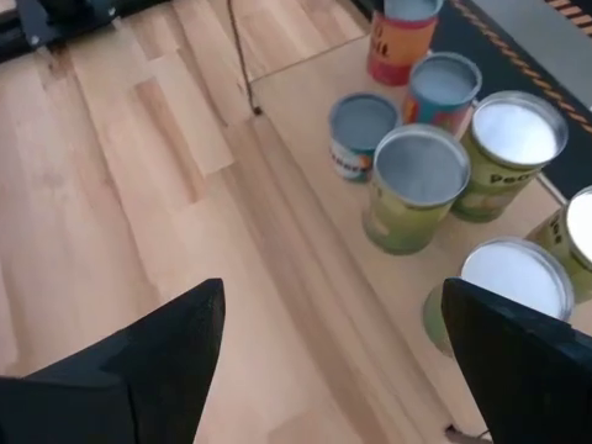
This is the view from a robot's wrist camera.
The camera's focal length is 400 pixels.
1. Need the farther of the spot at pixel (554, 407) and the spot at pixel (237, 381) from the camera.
The spot at pixel (237, 381)
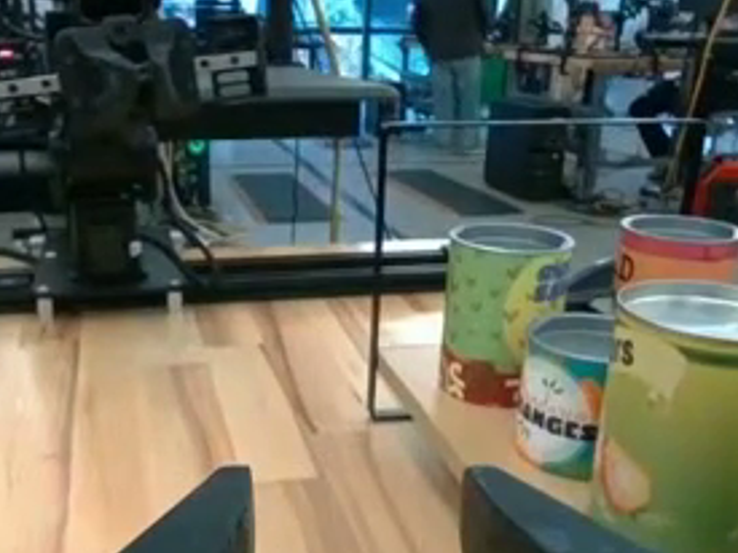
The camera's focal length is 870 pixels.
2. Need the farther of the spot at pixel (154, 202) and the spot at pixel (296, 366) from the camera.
The spot at pixel (154, 202)
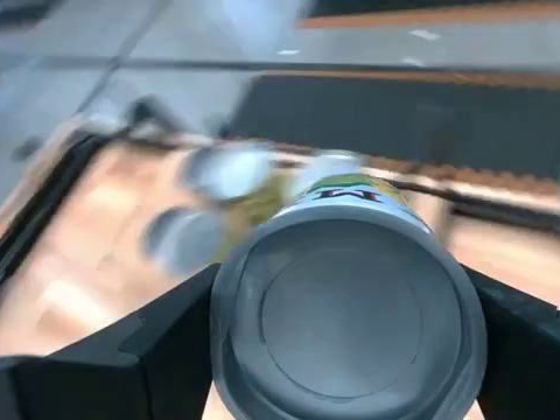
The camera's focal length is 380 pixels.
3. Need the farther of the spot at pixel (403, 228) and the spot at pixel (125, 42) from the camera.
The spot at pixel (125, 42)
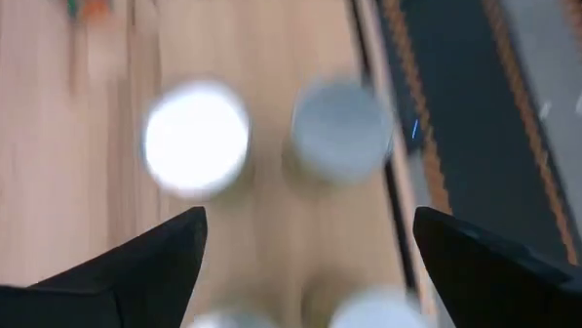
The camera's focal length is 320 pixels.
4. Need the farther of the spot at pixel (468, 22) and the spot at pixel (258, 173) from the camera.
The spot at pixel (468, 22)
